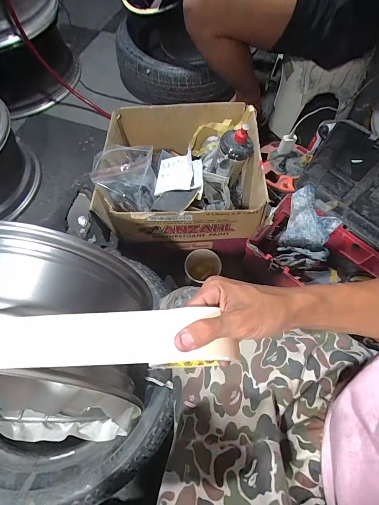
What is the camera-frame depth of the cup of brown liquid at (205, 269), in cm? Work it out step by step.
Edges: (183, 266), (221, 266)
Real span across the view ≈ 10.5 cm
Span in the image = 221 - 183 = 38 px
Focal length ≈ 280 px
Distance = focal length · real span / span in the image = 280 · 10.5 / 38 = 77.4 cm
